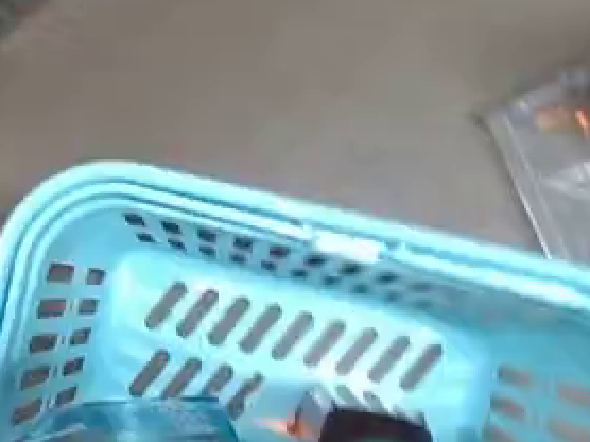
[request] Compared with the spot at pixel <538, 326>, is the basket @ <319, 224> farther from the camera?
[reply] nope
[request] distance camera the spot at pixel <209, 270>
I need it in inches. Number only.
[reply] 21.7
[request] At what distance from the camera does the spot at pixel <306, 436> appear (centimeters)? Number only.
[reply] 49.6
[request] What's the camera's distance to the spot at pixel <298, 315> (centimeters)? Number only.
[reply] 55.4
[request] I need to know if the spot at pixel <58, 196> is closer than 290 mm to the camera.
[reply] nope
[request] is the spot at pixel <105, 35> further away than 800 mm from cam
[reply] nope
